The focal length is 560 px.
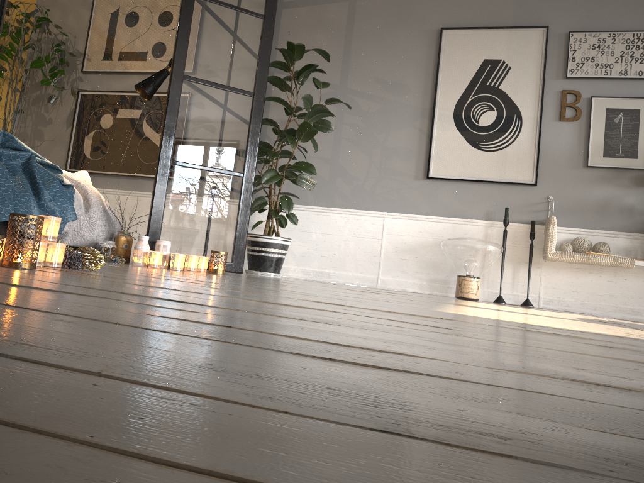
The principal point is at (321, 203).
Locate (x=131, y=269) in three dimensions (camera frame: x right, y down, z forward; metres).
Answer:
(-0.95, 0.33, 2.77)

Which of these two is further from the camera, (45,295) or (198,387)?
(45,295)

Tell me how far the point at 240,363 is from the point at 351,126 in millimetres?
4004

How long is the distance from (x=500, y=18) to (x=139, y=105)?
3.26 m

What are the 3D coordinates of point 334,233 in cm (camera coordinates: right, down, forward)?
(10, 24, 452)

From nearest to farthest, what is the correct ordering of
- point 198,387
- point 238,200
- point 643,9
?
1. point 198,387
2. point 238,200
3. point 643,9

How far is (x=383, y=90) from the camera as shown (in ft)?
15.0

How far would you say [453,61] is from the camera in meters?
4.41

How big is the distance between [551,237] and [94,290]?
3152mm

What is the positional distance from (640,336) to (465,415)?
1899 millimetres

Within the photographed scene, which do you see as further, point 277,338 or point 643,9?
point 643,9

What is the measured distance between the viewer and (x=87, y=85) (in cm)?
543

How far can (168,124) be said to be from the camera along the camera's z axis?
348cm

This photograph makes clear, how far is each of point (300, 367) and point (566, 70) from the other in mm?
4084

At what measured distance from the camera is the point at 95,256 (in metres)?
2.21

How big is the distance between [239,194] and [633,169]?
2.78 m

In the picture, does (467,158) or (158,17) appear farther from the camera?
(158,17)

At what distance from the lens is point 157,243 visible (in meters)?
3.30

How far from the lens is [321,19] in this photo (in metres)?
4.82

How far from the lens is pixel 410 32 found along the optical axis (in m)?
4.57

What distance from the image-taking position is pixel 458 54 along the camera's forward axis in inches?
174

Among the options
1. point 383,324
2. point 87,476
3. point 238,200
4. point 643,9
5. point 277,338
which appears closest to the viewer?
point 87,476

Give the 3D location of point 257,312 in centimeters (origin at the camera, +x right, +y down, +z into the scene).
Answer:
(-16, 27, 136)
